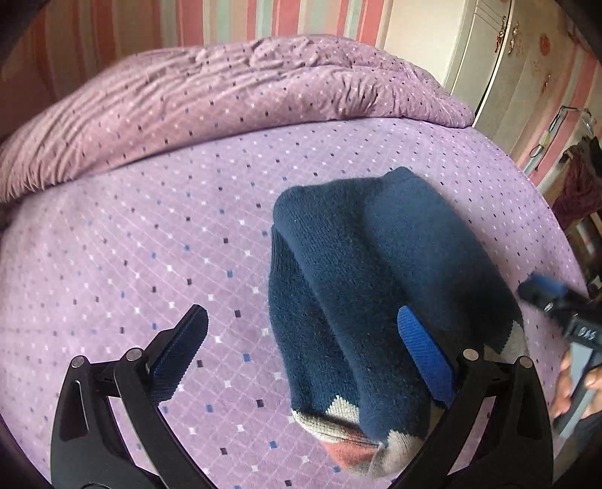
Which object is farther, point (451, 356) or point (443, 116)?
point (443, 116)

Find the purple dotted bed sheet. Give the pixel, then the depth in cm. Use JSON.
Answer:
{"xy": [150, 245], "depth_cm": 27.6}

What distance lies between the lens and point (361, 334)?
147 millimetres

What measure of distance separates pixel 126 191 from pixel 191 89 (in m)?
0.244

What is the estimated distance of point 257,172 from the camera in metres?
0.372

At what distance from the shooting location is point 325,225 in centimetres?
19.7

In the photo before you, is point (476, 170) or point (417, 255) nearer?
point (417, 255)

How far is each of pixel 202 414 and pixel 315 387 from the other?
12.7 centimetres

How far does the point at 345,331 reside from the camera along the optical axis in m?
0.154

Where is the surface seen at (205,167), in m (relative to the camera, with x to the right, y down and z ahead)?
(-0.169, -0.131, 0.375)

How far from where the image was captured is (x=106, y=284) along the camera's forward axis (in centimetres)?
23.5

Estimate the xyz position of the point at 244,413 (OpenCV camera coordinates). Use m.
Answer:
(-0.055, 0.169, 0.178)

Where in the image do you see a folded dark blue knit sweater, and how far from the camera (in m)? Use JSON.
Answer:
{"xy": [361, 285], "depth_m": 0.167}

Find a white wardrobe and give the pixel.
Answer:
[489, 56]

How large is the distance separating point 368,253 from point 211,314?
0.175m

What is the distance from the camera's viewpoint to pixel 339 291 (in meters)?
0.168

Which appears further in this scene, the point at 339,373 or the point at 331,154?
the point at 331,154

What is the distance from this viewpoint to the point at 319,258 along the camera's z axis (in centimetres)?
18.5

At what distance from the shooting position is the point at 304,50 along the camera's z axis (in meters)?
0.496

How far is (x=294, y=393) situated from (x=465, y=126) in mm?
982

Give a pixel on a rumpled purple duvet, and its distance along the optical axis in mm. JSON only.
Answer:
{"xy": [225, 94], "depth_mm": 383}
